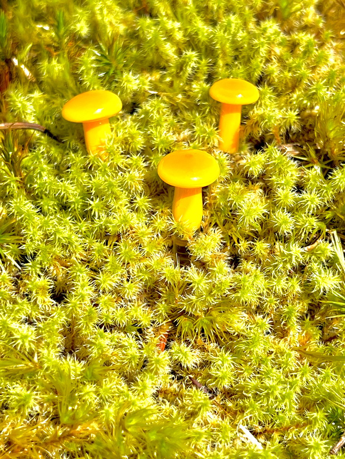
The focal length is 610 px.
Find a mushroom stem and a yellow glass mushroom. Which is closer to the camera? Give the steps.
Mushroom stem: pixel (230, 127), depth ≈ 30.0 cm
Yellow glass mushroom: pixel (188, 183), depth ≈ 26.5 cm
Depths: 26.5 < 30.0
Answer: yellow glass mushroom
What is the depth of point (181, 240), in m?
0.294
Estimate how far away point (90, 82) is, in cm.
30.0
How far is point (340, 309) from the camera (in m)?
0.278
